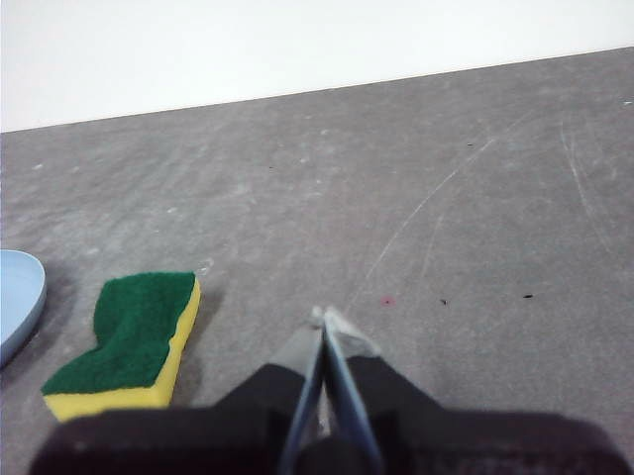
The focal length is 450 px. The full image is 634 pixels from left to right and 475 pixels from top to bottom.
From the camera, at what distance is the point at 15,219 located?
0.511 meters

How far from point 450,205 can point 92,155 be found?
0.525 metres

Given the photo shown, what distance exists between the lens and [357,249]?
36.3 centimetres

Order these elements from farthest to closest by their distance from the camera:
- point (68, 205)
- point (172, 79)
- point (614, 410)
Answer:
1. point (172, 79)
2. point (68, 205)
3. point (614, 410)

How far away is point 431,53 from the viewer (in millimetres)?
707

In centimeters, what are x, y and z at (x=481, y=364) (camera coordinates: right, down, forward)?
(8.9, 7.3, 25.4)

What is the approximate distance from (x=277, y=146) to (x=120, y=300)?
324 mm

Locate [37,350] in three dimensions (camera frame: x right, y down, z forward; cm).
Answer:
(-20.7, 8.3, 32.2)

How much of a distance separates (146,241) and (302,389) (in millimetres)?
377

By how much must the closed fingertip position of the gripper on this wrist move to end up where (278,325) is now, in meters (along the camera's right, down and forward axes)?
(-0.031, 0.035, 0.172)

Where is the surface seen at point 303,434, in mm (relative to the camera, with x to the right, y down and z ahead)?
(-4, 41, 93)

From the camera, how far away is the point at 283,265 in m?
0.360

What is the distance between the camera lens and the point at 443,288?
309 millimetres

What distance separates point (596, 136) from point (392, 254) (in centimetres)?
27.5

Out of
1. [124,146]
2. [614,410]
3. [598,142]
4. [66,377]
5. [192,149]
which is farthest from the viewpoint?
[124,146]

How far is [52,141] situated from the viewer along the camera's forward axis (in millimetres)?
750

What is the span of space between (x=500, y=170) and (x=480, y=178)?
2.4 centimetres

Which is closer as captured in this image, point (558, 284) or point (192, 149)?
point (558, 284)

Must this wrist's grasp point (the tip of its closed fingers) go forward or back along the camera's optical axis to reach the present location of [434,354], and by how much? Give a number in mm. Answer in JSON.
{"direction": "forward", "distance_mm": 131}

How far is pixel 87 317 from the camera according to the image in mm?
345

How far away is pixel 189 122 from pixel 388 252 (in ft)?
1.616

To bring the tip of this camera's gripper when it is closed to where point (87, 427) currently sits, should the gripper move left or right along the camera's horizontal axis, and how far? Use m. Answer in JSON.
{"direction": "left", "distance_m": 0.029}

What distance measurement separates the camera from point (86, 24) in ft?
2.361

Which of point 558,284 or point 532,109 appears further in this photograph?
point 532,109

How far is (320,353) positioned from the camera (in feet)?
0.369

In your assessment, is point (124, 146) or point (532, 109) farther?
point (124, 146)

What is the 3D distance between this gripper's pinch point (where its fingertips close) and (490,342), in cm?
16.8
